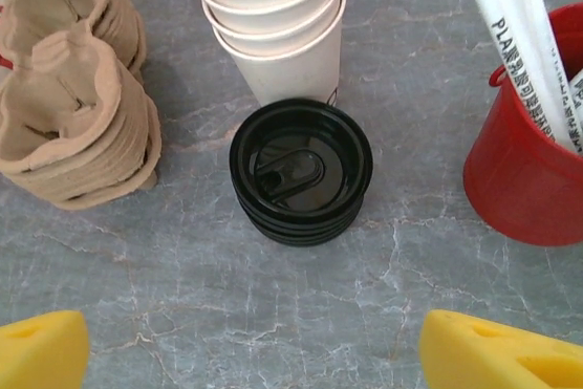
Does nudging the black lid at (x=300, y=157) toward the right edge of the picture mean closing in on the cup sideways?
yes
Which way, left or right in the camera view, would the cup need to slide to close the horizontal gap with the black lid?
left
